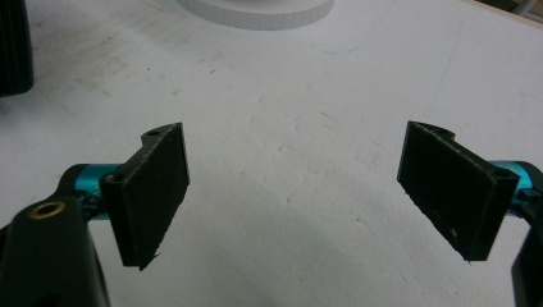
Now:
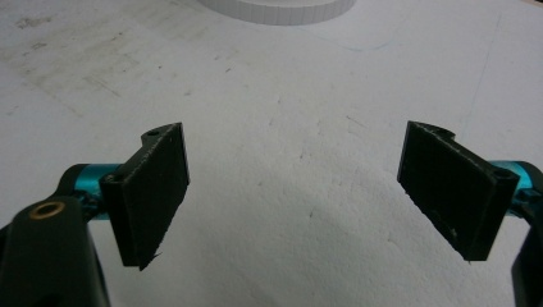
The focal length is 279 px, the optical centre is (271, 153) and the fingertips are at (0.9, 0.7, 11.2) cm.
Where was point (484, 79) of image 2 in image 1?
[447, 79]
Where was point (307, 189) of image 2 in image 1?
[285, 177]
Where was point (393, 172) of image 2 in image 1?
[363, 162]
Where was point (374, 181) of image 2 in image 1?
[346, 169]
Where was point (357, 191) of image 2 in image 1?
[331, 178]
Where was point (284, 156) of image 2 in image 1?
[264, 149]
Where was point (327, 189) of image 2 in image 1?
[303, 177]
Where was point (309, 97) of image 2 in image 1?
[287, 96]
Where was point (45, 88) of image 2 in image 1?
[38, 89]
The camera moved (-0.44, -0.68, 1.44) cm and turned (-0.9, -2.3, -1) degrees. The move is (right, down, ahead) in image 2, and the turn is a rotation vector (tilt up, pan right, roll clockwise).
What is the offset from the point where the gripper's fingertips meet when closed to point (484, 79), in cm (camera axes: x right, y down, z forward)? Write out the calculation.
In image 1: (447, 79)
Lens distortion: small
Corrected for the turn = (447, 79) rotated by (0.9, 2.3, 1) degrees = (465, 76)
Shift in x = 465 - 484 = -19 px
Pixels from centre = 465 - 271 = 194 px
Depth = (focal length * move right - pixels from centre * move ahead) / shift = (279 * (-0.44) - 194 * 1.44) / (-19) = (-122.76 - 279.36) / (-19) = -402.12 / (-19) = 21.2 cm
Right of the camera ~ 16.4 cm
Down from the camera ~ -5.6 cm
Offset = (right, down, depth) - fingertips = (16.4, -5.6, 21.2) - (0.9, 0.7, 11.2) = (15.5, -6.3, 10.0) cm
Would closing now pinch that exact spot? no
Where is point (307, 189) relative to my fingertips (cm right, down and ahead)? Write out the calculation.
In image 1: (285, 177)
Lens distortion: small
Corrected for the turn = (285, 177) rotated by (0.9, 2.3, 1) degrees = (296, 173)
Shift in y = 173 - 189 = -16 px
Pixels from centre = 173 - 153 = 20 px
Depth = (focal length * move down - pixels from centre * move ahead) / shift = (279 * (-0.68) - 20 * 1.44) / (-16) = (-189.72 - 28.8) / (-16) = -218.52 / (-16) = 13.7 cm
Right of the camera = (x - centre x) * depth / focal length = (307 - 271) * 13.7 / 279 = 1.8 cm
Down from the camera = (y - centre y) * depth / focal length = (189 - 153) * 13.7 / 279 = 1.8 cm
Offset = (right, down, depth) - fingertips = (1.8, 1.8, 13.7) - (0.9, 0.7, 11.2) = (0.9, 1.1, 2.5) cm
Would closing now pinch that exact spot? no
